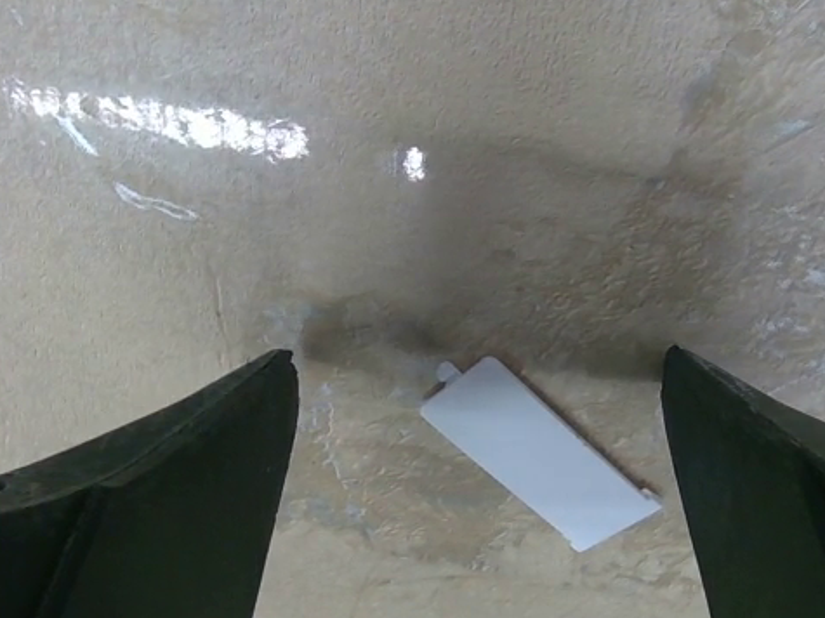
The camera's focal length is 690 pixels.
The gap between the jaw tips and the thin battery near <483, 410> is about 0.015 m.
